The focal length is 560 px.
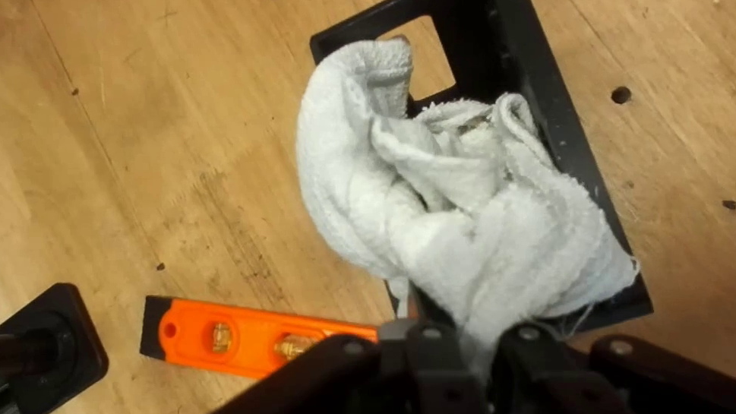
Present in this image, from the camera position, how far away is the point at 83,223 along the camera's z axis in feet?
1.31

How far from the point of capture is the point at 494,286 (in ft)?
0.44

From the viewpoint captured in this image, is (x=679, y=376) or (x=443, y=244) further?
(x=443, y=244)

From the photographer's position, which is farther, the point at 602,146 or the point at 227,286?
the point at 227,286

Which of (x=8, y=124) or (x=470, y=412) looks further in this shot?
(x=8, y=124)

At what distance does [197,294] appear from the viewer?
36.6 cm

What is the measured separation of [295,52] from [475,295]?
0.27 metres

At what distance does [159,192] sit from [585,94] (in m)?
0.28

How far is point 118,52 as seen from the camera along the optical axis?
1.338ft

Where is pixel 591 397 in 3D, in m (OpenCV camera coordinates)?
(0.039, 0.033, 0.097)

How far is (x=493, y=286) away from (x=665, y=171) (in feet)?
0.69

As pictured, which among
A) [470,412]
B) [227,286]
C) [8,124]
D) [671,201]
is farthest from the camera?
[8,124]

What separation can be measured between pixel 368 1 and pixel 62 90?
0.24 m

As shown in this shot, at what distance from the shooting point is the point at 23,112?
0.43 metres

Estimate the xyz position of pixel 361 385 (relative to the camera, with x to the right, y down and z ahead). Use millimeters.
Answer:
(-1, 38, 116)

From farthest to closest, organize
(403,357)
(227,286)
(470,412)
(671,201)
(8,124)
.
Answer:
1. (8,124)
2. (227,286)
3. (671,201)
4. (403,357)
5. (470,412)

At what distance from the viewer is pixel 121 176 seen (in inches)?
15.54

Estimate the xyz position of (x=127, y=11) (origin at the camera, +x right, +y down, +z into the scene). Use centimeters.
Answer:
(-17.6, -14.3, 40.9)

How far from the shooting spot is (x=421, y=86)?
34.1 cm

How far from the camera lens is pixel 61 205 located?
0.41 meters

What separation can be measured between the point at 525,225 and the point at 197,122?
300mm

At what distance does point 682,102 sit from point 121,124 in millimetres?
356

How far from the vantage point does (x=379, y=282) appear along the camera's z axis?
332 millimetres
